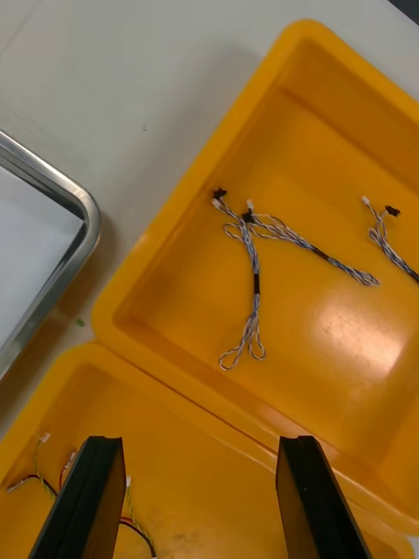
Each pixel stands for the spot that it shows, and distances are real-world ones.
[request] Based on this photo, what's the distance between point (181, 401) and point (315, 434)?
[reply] 16.5 centimetres.
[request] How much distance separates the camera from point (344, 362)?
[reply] 34.6 centimetres.
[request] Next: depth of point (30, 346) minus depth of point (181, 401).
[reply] 4.8 centimetres.
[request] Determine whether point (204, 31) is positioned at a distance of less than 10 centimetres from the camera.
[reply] No.
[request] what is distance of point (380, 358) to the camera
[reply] 35.1 centimetres.
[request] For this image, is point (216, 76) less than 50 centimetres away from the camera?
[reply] Yes.
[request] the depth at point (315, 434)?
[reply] 34.3 centimetres.
